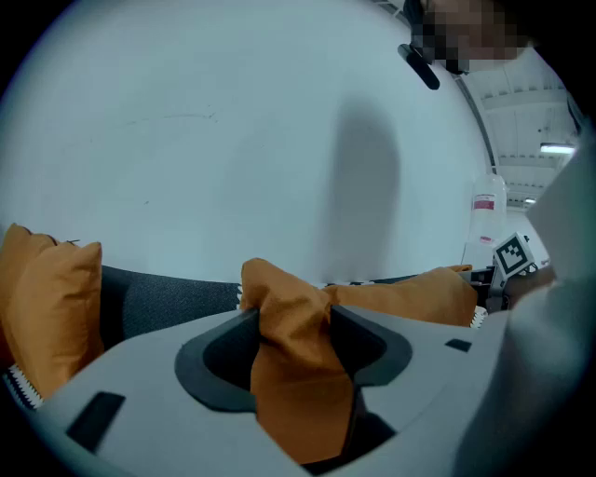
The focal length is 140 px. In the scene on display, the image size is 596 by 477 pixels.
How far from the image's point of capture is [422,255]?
38.9 centimetres

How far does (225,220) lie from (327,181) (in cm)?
18.8

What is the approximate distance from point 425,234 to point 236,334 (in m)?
0.562

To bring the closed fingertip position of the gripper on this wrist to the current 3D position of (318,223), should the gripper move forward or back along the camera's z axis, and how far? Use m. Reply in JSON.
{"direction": "forward", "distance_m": 0.143}

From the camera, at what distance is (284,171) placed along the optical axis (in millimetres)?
220

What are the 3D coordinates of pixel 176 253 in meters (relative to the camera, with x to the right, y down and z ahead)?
(-0.194, 0.023, 0.186)

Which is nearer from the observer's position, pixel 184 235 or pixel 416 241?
pixel 184 235

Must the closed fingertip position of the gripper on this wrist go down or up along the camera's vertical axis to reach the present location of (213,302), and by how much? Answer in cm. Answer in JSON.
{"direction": "down", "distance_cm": 4.1}

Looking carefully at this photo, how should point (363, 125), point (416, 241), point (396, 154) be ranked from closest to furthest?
point (363, 125) < point (396, 154) < point (416, 241)

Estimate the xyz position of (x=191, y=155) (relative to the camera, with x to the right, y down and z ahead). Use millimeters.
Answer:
(-165, -133, 171)

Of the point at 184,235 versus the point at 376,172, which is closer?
the point at 184,235

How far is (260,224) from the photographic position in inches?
8.76

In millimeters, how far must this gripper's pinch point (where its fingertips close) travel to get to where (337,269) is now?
187

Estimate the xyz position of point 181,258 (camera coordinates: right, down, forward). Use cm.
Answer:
(-18.7, 3.1, 18.9)

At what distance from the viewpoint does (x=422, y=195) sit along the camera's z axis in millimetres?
341

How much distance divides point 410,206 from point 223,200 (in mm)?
451

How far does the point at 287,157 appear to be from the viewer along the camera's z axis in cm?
21.7

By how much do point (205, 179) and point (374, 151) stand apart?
345 millimetres

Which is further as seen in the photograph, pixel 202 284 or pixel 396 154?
pixel 396 154

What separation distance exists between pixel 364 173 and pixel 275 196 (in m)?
0.197

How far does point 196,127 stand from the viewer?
0.163 m

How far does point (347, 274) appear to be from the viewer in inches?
11.41

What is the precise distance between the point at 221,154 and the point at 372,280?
40.5 centimetres

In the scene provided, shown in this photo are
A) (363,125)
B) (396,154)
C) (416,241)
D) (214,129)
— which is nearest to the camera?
(214,129)

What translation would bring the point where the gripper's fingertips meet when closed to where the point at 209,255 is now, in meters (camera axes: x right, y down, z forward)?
(-0.147, -0.027, 0.094)

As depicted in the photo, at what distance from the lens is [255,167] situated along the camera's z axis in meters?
0.205

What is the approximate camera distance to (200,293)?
0.607 ft
